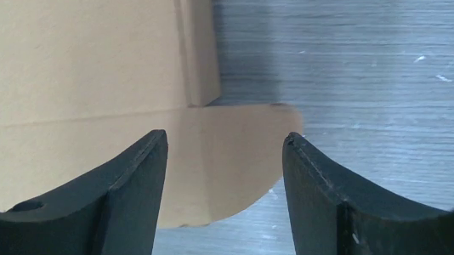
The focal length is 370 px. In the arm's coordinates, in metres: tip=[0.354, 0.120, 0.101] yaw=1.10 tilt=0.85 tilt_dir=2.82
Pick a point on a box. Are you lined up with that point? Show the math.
Box: at (27, 14)
Where the gripper would land if lowered vertically: (233, 130)
Gap right in the picture ≈ -0.103 m
Gap up in the picture ≈ 0.057 m
Picture right, in the arm's axes = (cos(yaw), sin(yaw)) = (cos(1.10), sin(1.10)) = (0.454, 0.891)
Picture up, in the arm's axes = (-sin(yaw), cos(yaw)) = (-0.891, 0.454)
Move = gap right * picture right + gap up * picture up = -0.103 * (0.454, 0.891) + 0.057 * (-0.891, 0.454) = (-0.098, -0.066) m
New position = tip + move = (0.354, 0.120) + (-0.098, -0.066) = (0.256, 0.054) m
Distance to move = sqrt((-0.098)^2 + (-0.066)^2) = 0.118 m
Lined up (within 0.02 m)? 0.118 >= 0.02, so no
